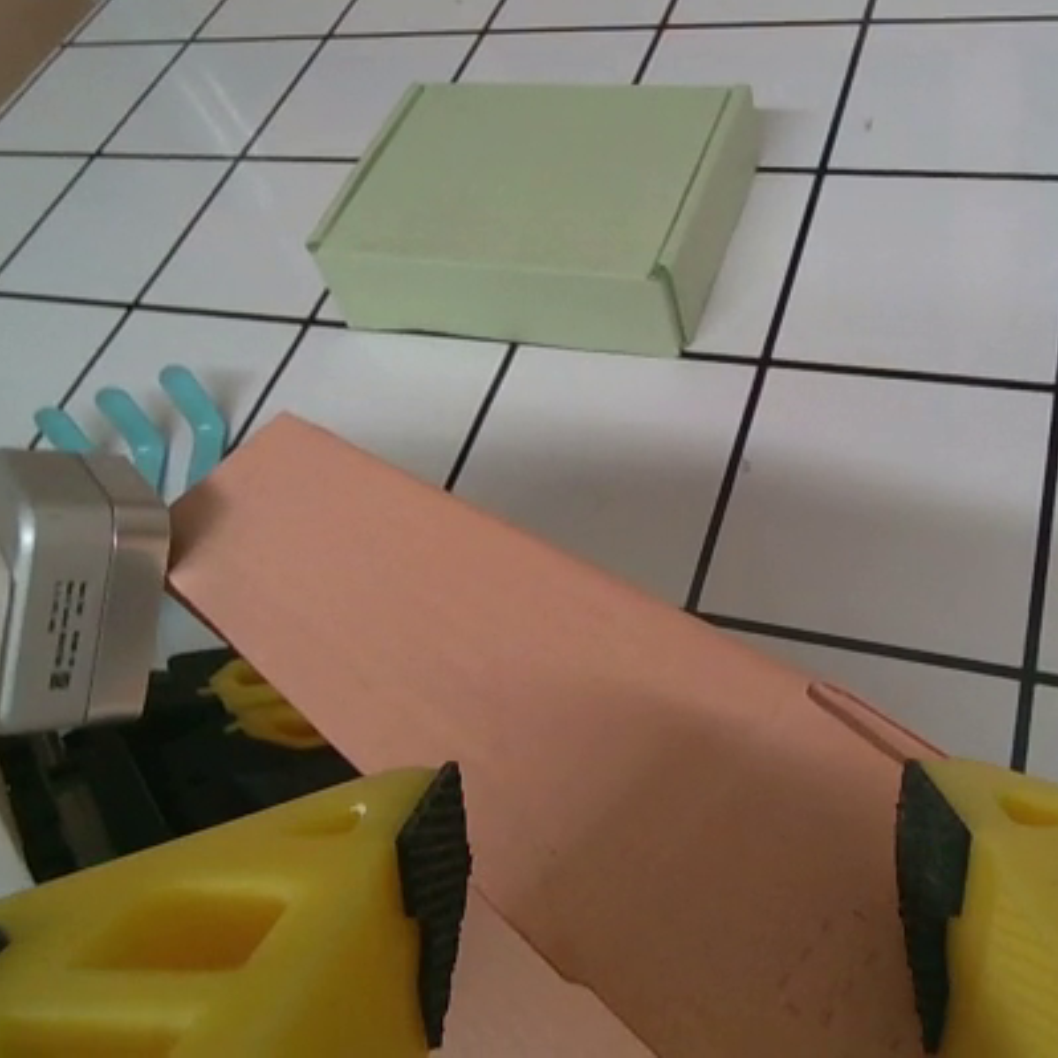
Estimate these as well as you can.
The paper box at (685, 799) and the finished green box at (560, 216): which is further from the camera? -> finished green box
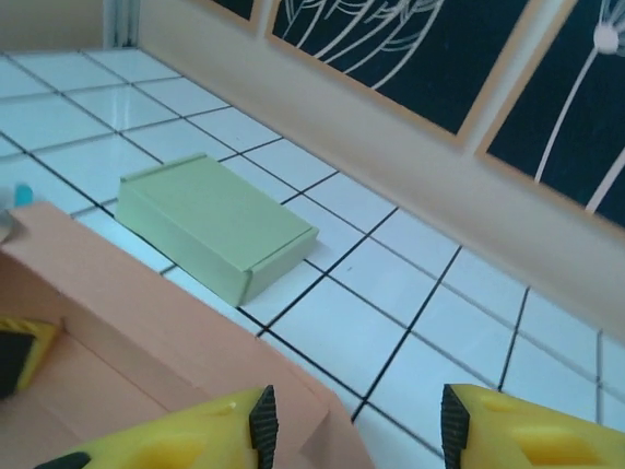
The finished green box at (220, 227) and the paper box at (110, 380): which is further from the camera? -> finished green box
